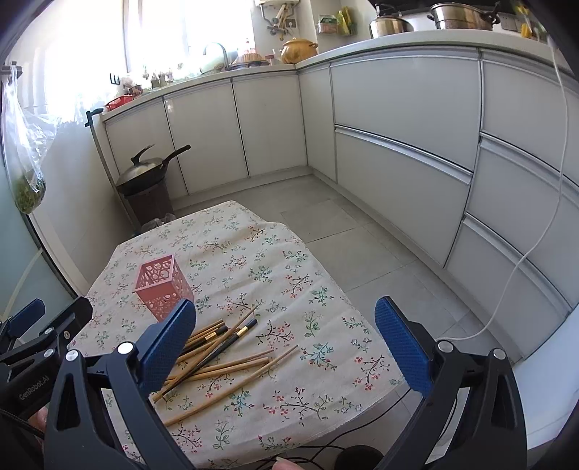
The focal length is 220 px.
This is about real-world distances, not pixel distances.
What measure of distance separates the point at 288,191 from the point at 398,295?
0.93 m

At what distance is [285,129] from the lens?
1279 mm

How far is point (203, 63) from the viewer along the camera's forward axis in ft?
3.77

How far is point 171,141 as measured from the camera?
3.569 ft

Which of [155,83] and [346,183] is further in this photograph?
[155,83]

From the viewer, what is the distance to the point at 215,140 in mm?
1184

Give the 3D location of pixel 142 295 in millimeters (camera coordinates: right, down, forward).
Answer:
(-230, 89, 294)

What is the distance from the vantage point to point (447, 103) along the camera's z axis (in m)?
0.38

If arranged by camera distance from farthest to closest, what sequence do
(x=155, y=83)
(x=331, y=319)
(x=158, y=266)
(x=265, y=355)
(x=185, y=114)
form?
(x=155, y=83) → (x=185, y=114) → (x=158, y=266) → (x=331, y=319) → (x=265, y=355)

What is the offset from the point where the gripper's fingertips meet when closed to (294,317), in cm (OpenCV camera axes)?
(1.2, 9.1, 21.5)

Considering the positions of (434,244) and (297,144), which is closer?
(434,244)

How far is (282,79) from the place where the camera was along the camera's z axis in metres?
1.09

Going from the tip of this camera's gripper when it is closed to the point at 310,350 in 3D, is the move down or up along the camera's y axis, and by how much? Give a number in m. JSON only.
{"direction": "down", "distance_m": 0.125}

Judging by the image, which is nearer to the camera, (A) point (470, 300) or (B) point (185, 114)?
(A) point (470, 300)

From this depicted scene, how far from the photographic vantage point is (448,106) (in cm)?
38.3

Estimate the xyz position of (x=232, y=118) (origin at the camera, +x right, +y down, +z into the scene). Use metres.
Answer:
(-0.312, -0.708, 1.140)

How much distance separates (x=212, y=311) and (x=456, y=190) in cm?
65.7

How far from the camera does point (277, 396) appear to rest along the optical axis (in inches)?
9.52

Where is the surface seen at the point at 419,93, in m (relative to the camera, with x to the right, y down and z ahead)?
(0.381, -0.418, 0.449)

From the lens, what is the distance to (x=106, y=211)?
865mm

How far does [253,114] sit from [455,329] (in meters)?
1.41

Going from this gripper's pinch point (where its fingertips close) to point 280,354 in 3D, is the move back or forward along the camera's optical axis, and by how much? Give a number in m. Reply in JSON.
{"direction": "forward", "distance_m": 0.167}

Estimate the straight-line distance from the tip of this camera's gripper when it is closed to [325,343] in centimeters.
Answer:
21.6

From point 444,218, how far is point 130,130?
5.065 ft

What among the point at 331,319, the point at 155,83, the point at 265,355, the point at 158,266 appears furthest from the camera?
the point at 155,83

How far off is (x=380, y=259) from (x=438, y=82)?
648mm

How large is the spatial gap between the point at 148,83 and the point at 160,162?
1.03 metres
